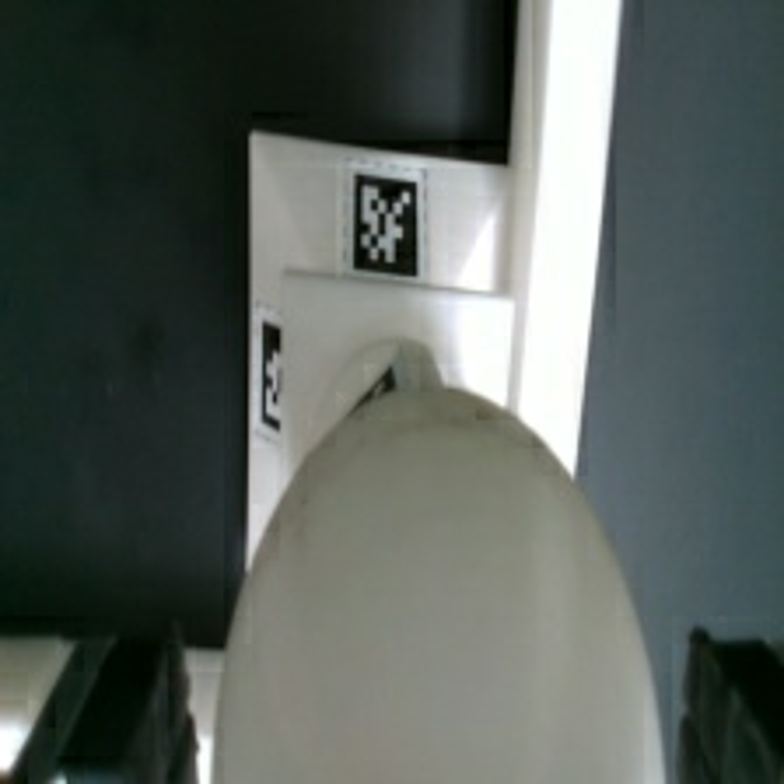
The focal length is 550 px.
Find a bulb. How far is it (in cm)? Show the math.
Pixel: (421, 596)
Edges: (246, 586), (624, 586)
Size in pixels = 624 − 246 = 378 px
Physical size ≈ 4.8 cm
Depth = focal length × physical size ÷ size in pixels = 550 × 4.8 ÷ 378 = 7.0 cm
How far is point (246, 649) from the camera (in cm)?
6.7
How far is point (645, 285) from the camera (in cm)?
20.1
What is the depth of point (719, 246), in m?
0.202
